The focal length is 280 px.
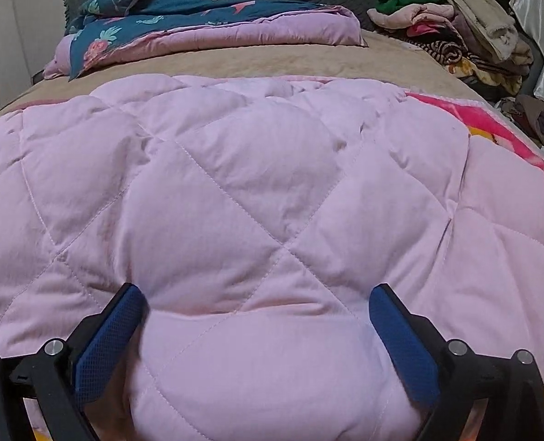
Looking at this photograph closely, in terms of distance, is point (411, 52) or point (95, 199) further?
point (411, 52)

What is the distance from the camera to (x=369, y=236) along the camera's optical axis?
0.120 meters

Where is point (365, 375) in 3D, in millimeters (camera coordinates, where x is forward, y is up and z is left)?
(82, -53, -33)

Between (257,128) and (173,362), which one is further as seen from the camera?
(257,128)

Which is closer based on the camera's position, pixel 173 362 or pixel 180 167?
pixel 173 362

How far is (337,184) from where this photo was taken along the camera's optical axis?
0.422ft

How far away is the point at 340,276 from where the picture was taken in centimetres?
11.3

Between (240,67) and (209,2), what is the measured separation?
25.33 inches

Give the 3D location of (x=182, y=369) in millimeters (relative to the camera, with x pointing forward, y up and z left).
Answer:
(85, -52, 30)

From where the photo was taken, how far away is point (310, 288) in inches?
4.32

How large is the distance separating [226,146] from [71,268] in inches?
3.65

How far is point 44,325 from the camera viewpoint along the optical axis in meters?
0.088

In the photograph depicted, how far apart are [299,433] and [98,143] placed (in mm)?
156

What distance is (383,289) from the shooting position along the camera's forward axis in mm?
104

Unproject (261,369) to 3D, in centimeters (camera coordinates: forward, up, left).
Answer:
(8.4, -5.0, 0.3)

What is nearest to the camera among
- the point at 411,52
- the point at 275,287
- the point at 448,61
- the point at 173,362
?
the point at 173,362

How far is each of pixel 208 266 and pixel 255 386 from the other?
5.1cm

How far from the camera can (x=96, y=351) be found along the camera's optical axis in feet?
0.222

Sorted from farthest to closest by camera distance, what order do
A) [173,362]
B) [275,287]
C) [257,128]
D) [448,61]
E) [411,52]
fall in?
[448,61] > [411,52] > [257,128] > [275,287] > [173,362]

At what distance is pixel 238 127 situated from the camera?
5.25 inches

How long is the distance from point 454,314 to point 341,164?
91mm

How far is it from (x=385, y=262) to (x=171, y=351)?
0.097 m

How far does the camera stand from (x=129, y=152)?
126 millimetres
